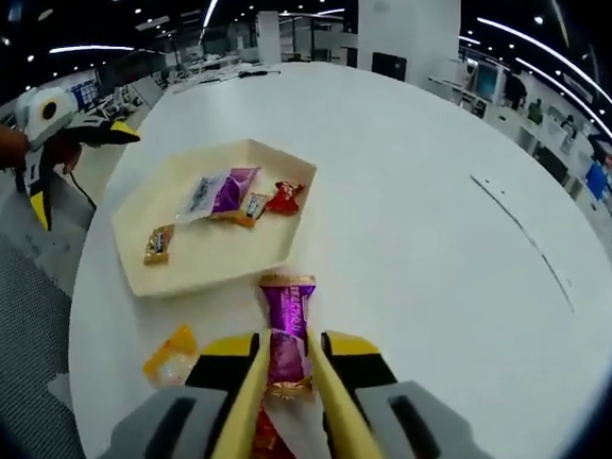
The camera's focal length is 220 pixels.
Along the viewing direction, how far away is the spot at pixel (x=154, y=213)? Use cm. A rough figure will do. 21 centimeters
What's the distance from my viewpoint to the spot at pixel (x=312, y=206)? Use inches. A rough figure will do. 9 inches
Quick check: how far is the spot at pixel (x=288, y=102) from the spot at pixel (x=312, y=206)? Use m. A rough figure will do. 0.40 meters
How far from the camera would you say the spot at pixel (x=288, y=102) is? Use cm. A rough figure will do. 49 centimeters
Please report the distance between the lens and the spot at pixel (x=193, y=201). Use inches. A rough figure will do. 8 inches
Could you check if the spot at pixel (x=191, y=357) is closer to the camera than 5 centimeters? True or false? false
